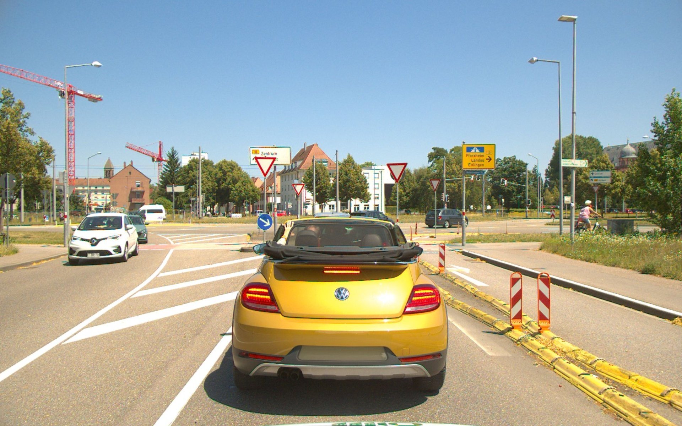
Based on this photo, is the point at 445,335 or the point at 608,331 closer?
the point at 445,335

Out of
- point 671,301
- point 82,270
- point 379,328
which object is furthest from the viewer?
point 82,270

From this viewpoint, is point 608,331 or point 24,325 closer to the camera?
point 608,331

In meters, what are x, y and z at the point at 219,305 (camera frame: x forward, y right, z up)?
(9.31, -2.07, -1.49)

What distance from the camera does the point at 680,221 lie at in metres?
23.4

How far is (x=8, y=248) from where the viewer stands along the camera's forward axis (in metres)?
21.8

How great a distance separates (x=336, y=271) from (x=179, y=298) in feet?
21.1

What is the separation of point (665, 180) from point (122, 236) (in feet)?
70.3

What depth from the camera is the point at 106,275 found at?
1464 centimetres

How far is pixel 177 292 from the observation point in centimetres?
1110

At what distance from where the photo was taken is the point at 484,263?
17.7 meters

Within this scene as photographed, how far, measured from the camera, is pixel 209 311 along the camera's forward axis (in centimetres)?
875

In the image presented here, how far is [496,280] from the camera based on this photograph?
13.3 metres

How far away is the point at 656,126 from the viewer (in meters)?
23.6

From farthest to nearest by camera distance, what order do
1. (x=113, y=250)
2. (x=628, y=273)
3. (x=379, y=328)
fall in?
(x=113, y=250) > (x=628, y=273) > (x=379, y=328)

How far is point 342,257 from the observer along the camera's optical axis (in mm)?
4759

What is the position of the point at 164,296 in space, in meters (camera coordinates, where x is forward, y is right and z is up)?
(10.50, -3.33, -1.52)

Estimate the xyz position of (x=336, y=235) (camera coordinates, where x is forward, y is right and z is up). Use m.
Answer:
(5.75, -0.10, -0.25)

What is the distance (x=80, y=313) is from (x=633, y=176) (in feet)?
75.4

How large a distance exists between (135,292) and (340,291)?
7.94 m

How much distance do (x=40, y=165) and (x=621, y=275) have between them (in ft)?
112

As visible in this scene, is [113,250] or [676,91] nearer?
[113,250]

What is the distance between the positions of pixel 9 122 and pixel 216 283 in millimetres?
30740
